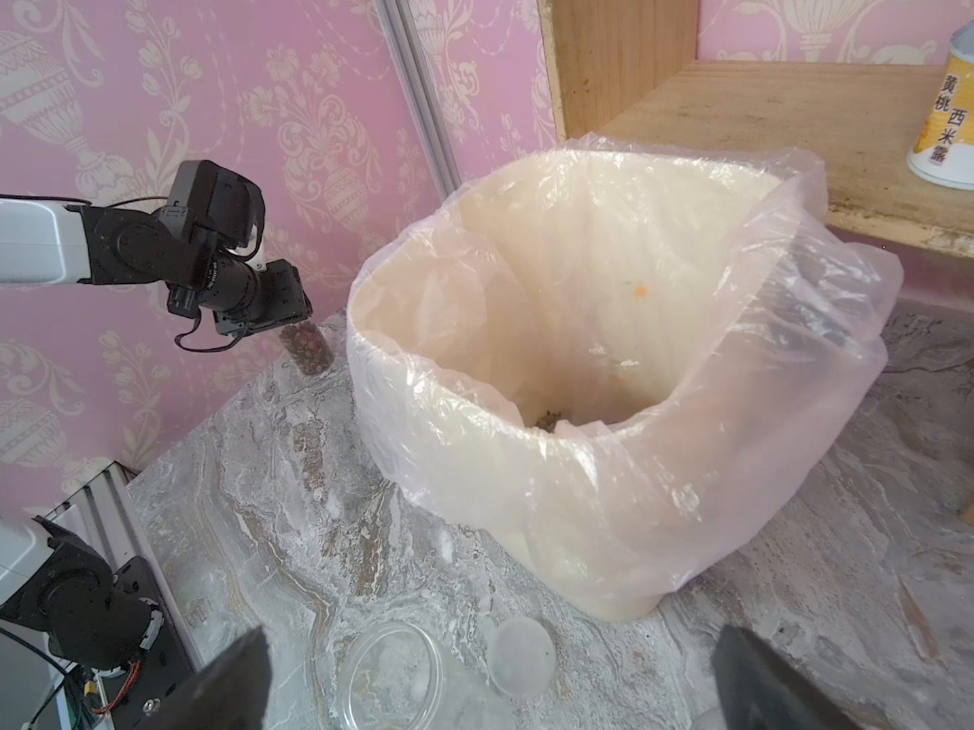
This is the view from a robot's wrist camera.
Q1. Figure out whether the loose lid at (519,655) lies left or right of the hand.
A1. right

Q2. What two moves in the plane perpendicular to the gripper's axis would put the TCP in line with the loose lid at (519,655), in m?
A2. right: 0.023, then down: 0.256

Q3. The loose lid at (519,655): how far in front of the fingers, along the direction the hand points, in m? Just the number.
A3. 0.184

